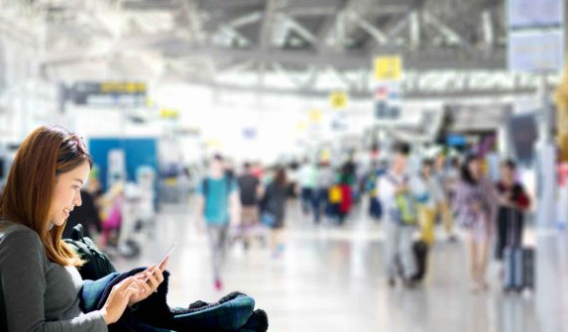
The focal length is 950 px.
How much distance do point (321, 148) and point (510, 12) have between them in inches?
1295

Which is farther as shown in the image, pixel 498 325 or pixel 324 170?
pixel 324 170

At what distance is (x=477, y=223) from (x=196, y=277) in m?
3.67

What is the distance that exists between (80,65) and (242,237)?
15.1 meters

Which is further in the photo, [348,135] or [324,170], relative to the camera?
[348,135]

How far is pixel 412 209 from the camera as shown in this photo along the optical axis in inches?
443

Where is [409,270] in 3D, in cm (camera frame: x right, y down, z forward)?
(152, 126, 1146)

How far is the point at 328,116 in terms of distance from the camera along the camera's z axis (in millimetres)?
52967

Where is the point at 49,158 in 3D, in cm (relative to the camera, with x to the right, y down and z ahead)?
(-60, -2, 241)

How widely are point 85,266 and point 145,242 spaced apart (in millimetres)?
15595

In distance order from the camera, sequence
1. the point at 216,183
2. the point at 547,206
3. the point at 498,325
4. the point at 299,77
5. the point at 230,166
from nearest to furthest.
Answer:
1. the point at 498,325
2. the point at 216,183
3. the point at 230,166
4. the point at 547,206
5. the point at 299,77

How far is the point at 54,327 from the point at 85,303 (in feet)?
0.68

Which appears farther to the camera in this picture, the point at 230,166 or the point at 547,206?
the point at 547,206

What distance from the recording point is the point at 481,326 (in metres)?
8.35

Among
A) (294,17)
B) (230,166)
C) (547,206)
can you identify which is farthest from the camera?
(294,17)

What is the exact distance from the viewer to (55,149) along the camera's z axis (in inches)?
95.6

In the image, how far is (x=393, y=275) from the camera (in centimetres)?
1157

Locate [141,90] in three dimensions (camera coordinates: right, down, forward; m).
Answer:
(-3.18, -1.68, 21.09)

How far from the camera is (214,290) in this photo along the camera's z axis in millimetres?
10884

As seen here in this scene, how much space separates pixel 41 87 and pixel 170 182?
10186 mm

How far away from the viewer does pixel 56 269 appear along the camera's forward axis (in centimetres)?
243

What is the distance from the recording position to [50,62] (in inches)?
1036

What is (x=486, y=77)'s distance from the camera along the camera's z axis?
63.2 metres
